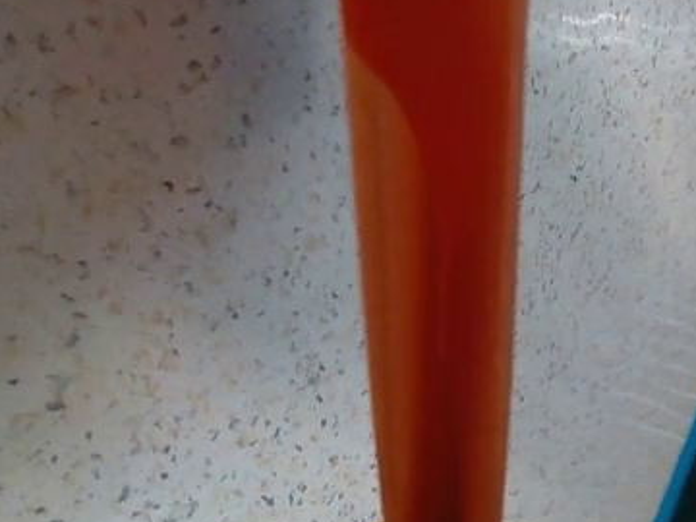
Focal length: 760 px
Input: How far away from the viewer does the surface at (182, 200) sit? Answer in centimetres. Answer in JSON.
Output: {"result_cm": 14.3}
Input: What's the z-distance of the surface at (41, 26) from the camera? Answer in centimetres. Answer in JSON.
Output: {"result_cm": 11.7}
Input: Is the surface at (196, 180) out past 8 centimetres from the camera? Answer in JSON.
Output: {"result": true}
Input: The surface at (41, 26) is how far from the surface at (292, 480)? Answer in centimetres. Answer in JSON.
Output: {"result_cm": 11.8}
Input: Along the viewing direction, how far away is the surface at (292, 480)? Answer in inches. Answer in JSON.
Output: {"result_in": 7.4}
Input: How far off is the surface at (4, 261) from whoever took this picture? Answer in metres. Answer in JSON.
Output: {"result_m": 0.122}
